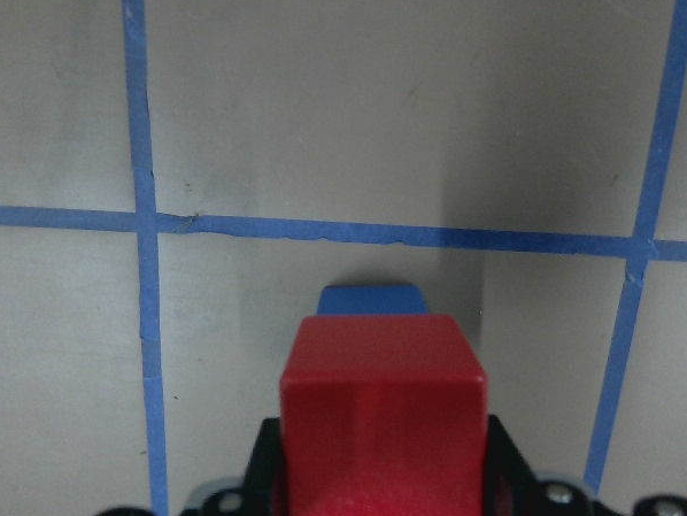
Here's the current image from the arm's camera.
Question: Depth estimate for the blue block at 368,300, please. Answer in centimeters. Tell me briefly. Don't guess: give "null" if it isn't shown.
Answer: Close to 24.5 centimeters.

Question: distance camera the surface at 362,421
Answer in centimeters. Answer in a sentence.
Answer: It's 13.7 centimeters away.

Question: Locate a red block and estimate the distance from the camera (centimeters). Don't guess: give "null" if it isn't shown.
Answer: 383,418, 13.7 centimeters

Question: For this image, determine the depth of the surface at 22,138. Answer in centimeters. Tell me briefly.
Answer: Looks like 24.8 centimeters.

